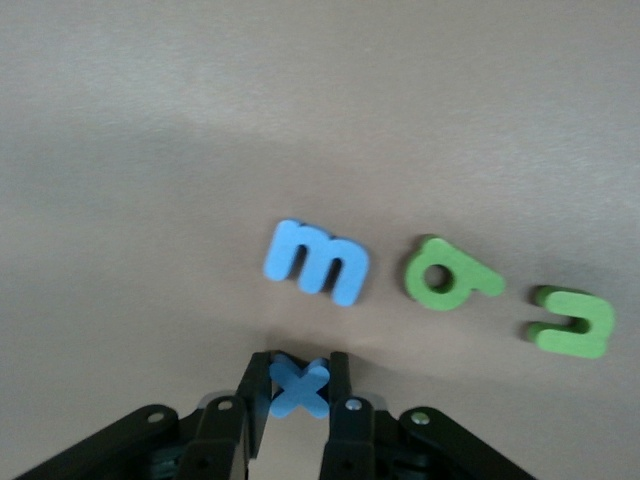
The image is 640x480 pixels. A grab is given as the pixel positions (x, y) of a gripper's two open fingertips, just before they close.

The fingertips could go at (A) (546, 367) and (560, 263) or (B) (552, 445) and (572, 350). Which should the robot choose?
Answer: A

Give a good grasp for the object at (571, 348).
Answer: [[502, 309], [632, 326]]

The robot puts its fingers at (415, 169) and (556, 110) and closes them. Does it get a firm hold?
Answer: No

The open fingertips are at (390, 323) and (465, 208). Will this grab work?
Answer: Yes

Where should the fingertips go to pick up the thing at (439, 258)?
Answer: [[413, 329], [484, 227]]

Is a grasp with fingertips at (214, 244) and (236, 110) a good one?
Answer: No

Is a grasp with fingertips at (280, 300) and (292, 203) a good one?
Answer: Yes

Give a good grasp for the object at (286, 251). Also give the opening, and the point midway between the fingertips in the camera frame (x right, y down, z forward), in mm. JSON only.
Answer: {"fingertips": [[299, 314], [337, 202]], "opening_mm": 47, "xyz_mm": [-2, 6, 149]}

